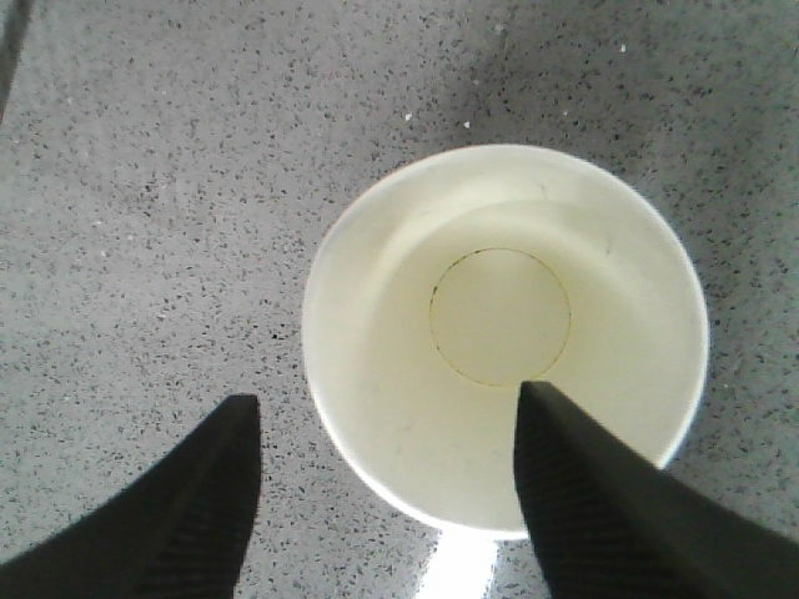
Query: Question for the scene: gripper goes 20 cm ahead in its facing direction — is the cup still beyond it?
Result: No
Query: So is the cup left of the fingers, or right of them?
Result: Right.
